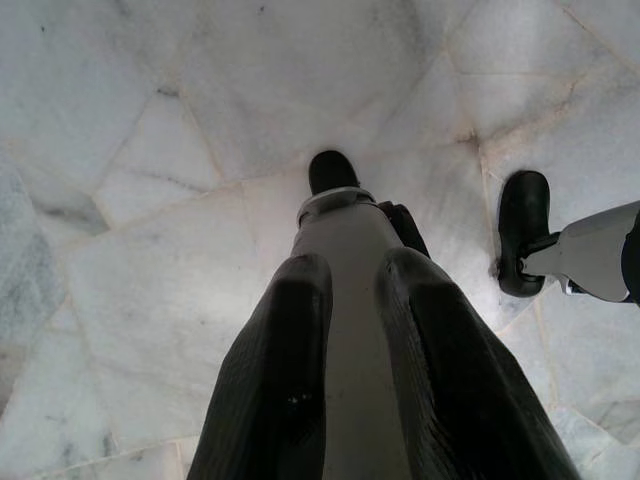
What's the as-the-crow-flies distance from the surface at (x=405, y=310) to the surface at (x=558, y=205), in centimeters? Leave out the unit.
65.9

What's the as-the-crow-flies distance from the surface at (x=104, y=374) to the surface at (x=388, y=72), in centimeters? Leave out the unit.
66.8

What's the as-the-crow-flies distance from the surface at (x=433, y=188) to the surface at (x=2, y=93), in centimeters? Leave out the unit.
65.1

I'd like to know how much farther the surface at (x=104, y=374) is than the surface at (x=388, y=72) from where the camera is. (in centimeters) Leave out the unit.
9.8

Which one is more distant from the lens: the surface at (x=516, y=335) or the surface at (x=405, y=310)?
surface at (x=516, y=335)

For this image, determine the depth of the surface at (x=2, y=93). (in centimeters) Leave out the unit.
59.0

